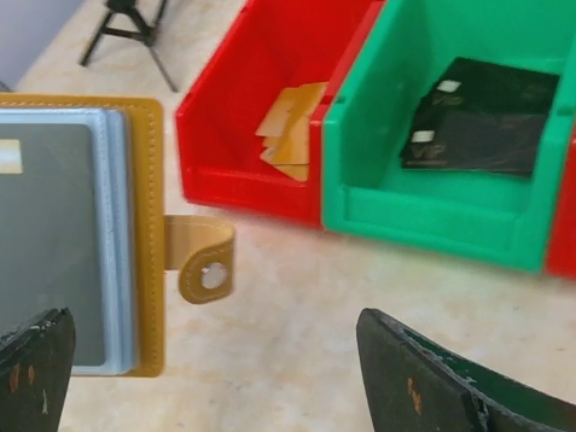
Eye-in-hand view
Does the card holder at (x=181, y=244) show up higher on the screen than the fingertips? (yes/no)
yes

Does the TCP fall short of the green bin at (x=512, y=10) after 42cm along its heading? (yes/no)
no

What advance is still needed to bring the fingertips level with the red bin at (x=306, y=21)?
31.9cm

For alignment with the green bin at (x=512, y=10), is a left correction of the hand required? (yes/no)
no

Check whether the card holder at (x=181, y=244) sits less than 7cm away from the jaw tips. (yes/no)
yes

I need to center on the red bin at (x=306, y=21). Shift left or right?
right

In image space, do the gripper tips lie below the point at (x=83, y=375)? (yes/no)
no

